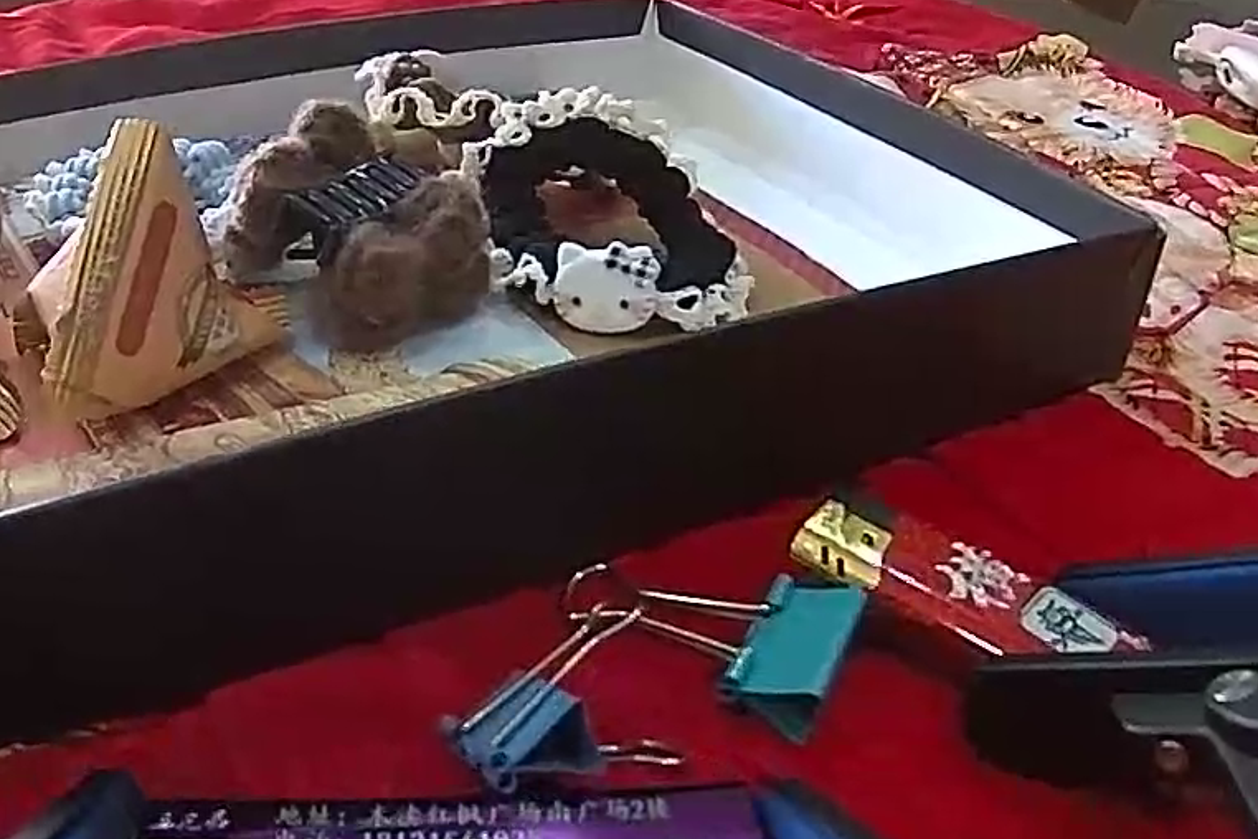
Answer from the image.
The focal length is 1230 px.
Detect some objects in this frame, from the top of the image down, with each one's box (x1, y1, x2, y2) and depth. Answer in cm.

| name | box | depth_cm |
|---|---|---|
| brown paper triangular packet | [30, 119, 282, 421] | 22.2 |
| red lighter | [792, 495, 1149, 657] | 18.6 |
| teal binder clip | [718, 576, 867, 743] | 18.2 |

